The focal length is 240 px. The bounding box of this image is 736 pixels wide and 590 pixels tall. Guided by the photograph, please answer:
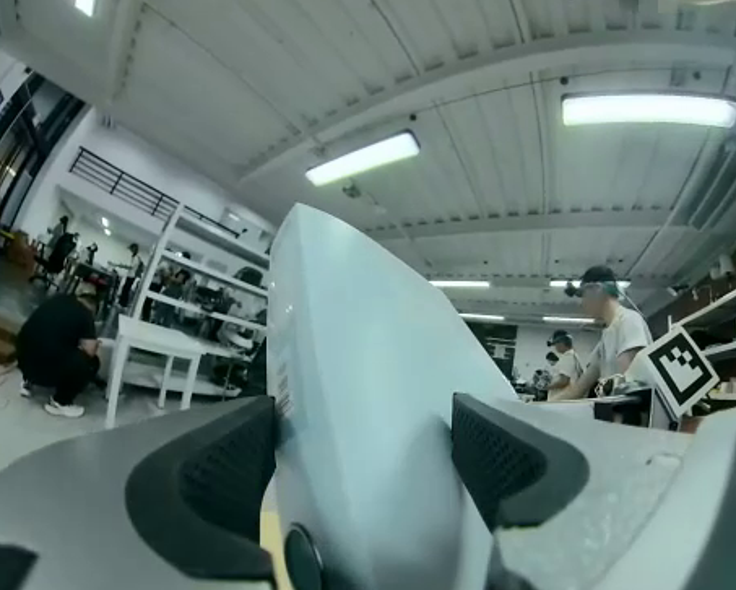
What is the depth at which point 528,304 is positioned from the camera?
499.3cm

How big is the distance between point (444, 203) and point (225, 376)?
3420 mm

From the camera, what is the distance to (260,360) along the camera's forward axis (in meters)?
2.30

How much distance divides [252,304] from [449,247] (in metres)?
4.77

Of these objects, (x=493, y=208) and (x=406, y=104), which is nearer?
(x=406, y=104)

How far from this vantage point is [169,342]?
1537 mm

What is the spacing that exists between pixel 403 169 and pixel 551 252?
2664 mm

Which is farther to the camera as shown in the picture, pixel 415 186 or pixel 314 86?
pixel 415 186

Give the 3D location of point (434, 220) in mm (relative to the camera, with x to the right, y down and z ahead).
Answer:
(948, -1058, 3321)

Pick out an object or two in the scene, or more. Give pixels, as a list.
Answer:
- folder (364, 407)

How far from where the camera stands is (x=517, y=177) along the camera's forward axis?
2.12 metres

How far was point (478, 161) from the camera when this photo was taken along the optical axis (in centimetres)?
208.2

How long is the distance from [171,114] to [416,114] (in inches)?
113.19

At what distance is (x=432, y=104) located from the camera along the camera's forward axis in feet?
5.29

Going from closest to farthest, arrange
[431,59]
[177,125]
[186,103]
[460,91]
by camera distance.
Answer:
[431,59]
[460,91]
[186,103]
[177,125]

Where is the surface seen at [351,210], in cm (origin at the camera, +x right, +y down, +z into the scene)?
(-25.0, -127.8, 357.9)

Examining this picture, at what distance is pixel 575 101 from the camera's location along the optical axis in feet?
3.01

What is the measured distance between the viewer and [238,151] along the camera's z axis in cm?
266.3
